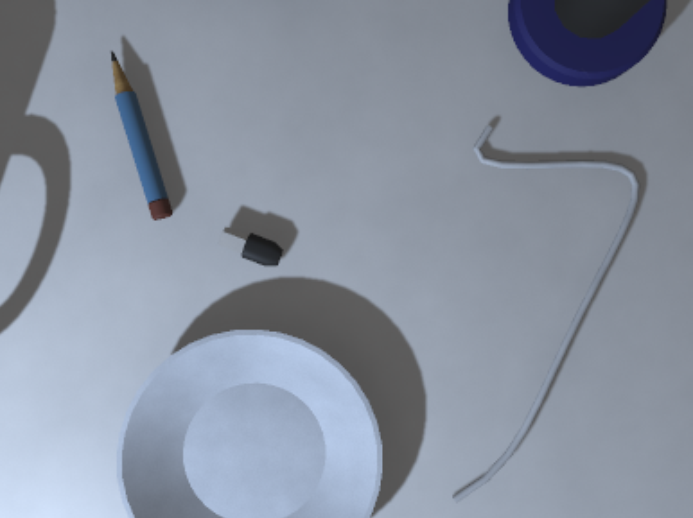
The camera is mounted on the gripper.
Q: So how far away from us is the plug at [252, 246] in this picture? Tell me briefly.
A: Roughly 43cm from the viewpoint.
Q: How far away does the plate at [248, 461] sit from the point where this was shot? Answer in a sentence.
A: Its depth is about 43cm.
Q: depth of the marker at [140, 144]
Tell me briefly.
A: Around 43cm.
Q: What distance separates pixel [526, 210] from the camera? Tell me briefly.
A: About 44cm.
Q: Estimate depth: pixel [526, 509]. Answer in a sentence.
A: I'd estimate 44cm.
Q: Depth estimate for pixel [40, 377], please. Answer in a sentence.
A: The camera is 44cm from pixel [40, 377].
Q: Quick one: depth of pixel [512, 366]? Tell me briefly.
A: About 44cm.
